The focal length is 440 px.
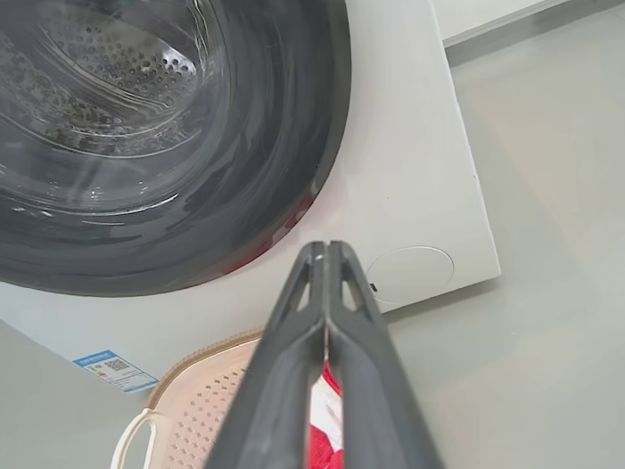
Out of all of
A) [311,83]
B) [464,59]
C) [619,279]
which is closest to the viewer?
[311,83]

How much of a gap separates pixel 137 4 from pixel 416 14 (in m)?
0.235

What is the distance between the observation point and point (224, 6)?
0.355 metres

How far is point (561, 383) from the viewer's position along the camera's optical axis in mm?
480

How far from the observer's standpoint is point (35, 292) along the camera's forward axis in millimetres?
555

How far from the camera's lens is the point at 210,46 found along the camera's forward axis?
0.389m

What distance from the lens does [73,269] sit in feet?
1.629

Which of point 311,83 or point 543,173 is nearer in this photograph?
point 311,83

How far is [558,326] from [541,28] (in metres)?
0.864

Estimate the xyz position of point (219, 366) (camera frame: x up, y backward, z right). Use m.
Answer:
(-0.152, -0.514, -0.107)

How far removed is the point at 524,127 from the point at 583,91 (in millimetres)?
140

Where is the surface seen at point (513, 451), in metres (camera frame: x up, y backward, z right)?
(-0.234, -0.454, 0.216)

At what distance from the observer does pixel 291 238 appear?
507 millimetres

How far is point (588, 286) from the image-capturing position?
546 mm

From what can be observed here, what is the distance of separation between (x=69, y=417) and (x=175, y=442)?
43.9cm

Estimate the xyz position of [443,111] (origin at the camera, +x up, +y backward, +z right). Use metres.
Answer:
(0.116, -0.411, 0.123)

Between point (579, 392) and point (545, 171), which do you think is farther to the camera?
point (545, 171)

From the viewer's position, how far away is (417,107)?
0.406 m

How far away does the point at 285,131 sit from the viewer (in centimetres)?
40.5

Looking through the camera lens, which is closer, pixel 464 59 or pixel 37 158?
pixel 37 158

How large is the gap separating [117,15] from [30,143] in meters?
0.170

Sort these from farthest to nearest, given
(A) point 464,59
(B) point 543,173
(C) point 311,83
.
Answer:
(A) point 464,59, (B) point 543,173, (C) point 311,83

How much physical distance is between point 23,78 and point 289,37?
0.266m
